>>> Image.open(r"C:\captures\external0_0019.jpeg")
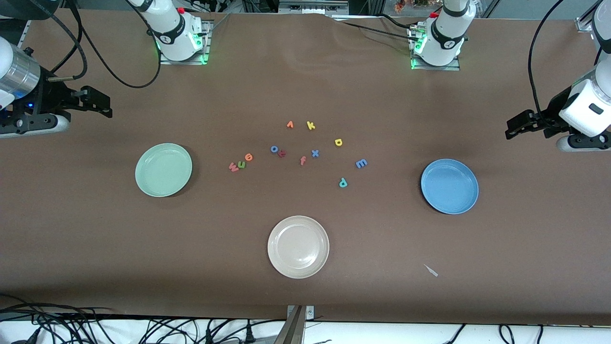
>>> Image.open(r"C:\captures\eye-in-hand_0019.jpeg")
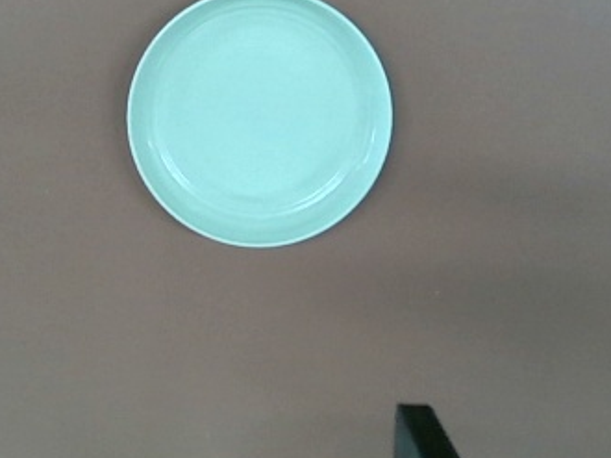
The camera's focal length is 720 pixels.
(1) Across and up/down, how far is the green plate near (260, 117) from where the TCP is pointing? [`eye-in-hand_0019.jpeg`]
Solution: 3.2 cm to the right; 4.5 cm up
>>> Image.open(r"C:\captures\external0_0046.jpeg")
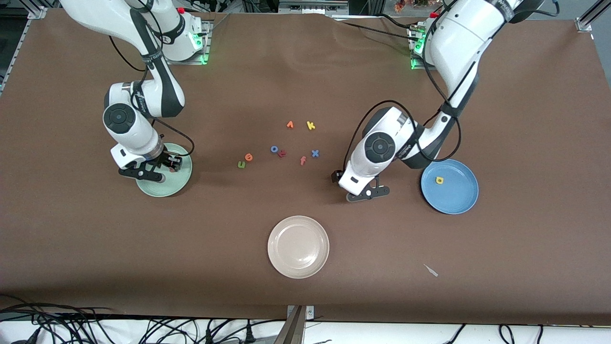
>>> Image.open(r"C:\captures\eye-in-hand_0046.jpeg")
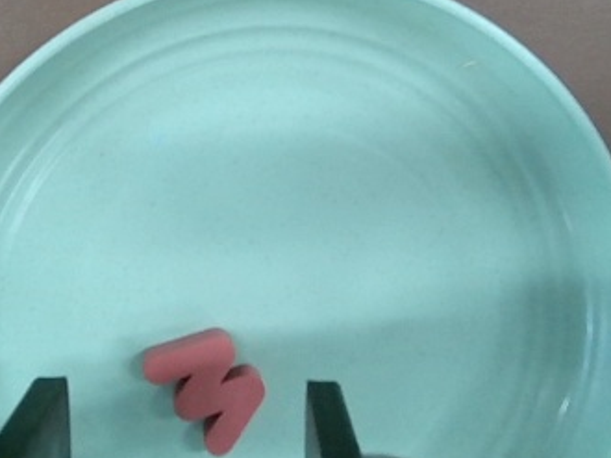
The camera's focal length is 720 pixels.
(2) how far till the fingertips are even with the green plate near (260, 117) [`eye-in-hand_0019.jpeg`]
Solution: 40.0 cm
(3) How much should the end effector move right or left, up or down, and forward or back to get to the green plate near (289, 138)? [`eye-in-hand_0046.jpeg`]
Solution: 2.5 cm to the right; 6.1 cm up; 4.2 cm forward
